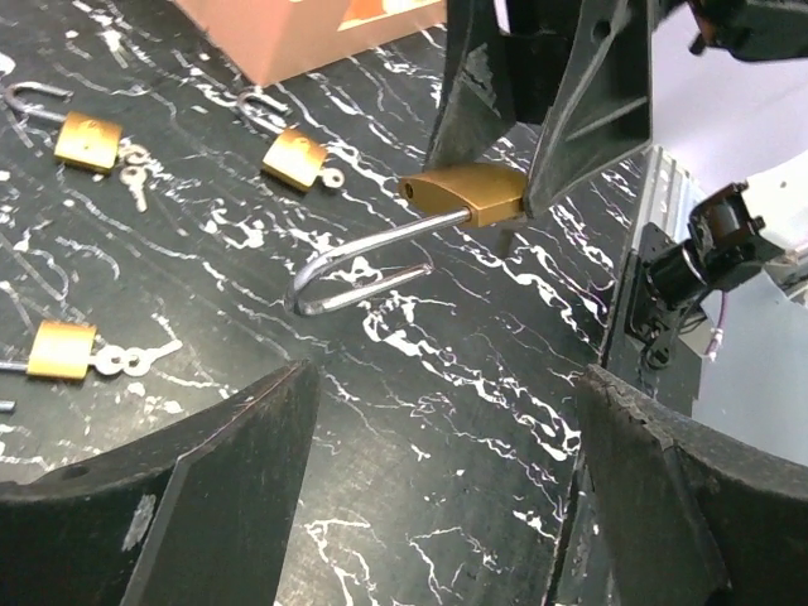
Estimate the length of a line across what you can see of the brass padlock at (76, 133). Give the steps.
Real span ≈ 8.2 cm
Opposite edges: (9, 86), (115, 161)
Span in the image = √((115 - 9)² + (161 - 86)²) = 130 px
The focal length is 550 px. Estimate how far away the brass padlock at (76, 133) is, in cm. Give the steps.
Depth = focal length · real span / span in the image = 550 · 8.2 / 130 = 34.7 cm
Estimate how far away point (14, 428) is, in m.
0.271
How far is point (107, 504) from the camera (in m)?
0.061
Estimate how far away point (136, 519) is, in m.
0.067
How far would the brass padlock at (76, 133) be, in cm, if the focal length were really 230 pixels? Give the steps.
Depth = focal length · real span / span in the image = 230 · 8.2 / 130 = 14.5 cm
